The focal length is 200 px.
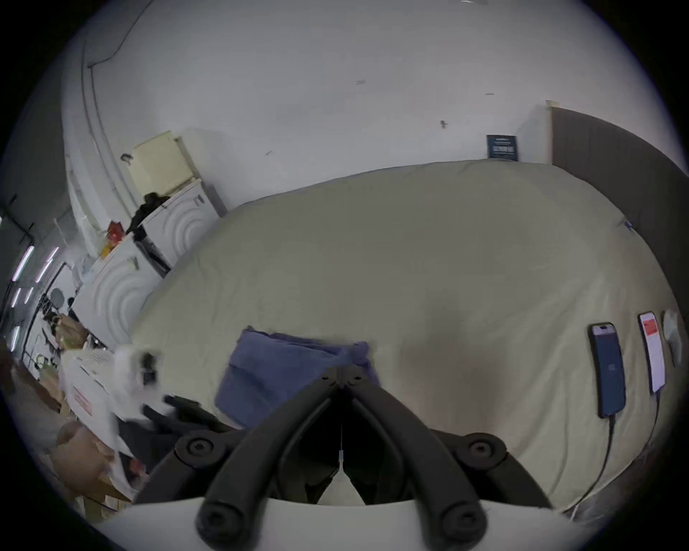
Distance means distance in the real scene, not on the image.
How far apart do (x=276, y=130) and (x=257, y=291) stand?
974 millimetres

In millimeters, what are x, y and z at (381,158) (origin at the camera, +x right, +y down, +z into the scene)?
(188, -598, 917)

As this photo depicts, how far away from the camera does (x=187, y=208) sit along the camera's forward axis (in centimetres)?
106.6

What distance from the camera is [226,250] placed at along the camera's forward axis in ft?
2.359

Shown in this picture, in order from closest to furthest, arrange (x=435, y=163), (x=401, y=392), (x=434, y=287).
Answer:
(x=401, y=392)
(x=434, y=287)
(x=435, y=163)

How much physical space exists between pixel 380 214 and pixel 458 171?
43.6 centimetres

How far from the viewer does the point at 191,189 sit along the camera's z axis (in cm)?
106.3

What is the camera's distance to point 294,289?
41.5cm

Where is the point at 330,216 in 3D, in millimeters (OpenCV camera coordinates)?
(-46, -189, 632)

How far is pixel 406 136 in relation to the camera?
807 mm

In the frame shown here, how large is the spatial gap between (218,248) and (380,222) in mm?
695

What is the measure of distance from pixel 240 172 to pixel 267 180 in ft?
0.732

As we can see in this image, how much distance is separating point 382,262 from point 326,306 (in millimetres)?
139

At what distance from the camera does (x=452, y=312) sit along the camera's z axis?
0.893 feet

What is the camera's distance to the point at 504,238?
0.333 meters

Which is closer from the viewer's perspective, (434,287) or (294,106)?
(434,287)

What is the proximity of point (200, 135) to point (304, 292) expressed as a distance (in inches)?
57.88

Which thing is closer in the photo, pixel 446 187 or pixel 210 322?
pixel 210 322

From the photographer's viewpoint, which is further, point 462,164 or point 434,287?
point 462,164

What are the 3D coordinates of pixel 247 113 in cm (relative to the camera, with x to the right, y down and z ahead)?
(-56.3, -93.7, 84.0)

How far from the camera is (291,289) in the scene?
0.418m

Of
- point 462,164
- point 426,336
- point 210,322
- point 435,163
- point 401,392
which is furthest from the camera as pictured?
point 435,163

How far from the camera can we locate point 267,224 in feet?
2.538
